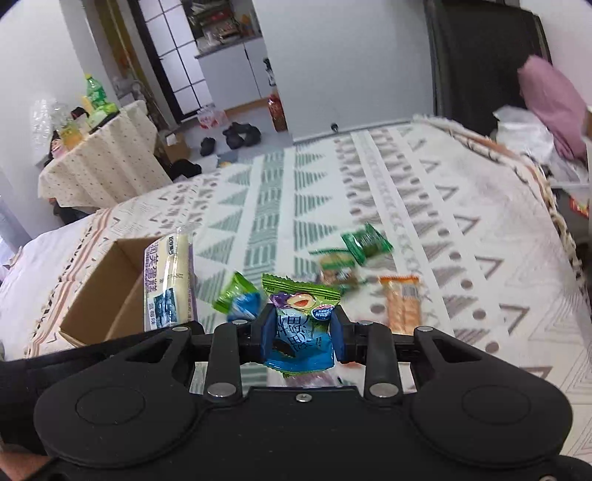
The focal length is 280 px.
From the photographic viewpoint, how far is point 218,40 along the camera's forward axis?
2.106 meters

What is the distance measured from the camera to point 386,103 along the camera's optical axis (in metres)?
1.448

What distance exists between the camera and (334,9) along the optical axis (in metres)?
1.063

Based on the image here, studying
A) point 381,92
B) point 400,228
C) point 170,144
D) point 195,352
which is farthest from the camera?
point 170,144

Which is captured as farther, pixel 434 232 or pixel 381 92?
pixel 381 92

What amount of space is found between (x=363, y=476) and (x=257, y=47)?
2.811m

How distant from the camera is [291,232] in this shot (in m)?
0.452

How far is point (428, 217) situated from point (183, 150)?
2.077 m

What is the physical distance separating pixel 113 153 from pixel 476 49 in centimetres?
117.7

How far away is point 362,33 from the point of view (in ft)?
3.779

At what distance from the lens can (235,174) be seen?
26.10 inches

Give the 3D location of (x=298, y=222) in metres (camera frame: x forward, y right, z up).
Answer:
(0.466, -0.010, 0.034)

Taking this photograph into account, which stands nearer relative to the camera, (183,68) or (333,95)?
(333,95)

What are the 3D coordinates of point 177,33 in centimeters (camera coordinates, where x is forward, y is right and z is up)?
(220.7, -143.3, 238.4)

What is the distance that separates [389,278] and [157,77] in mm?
3553

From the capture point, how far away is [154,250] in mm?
216

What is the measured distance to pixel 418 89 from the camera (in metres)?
1.361

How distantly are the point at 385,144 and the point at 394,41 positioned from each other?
111.8 cm

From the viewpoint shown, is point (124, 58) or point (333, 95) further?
point (124, 58)

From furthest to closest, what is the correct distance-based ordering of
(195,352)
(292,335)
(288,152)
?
(288,152)
(292,335)
(195,352)

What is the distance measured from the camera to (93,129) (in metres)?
0.738

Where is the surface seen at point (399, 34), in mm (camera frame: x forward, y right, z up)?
(1130, 527, 1146)

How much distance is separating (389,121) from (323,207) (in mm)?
1348
